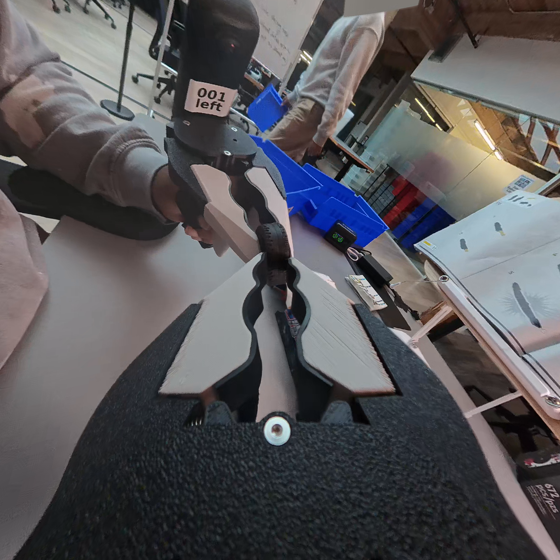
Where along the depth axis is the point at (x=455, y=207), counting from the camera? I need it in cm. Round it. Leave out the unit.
383
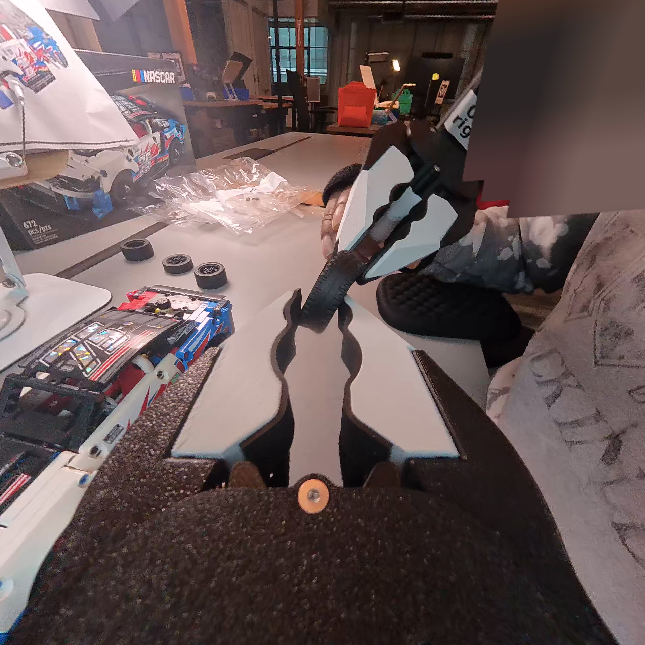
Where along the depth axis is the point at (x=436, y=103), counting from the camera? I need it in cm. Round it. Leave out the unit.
427
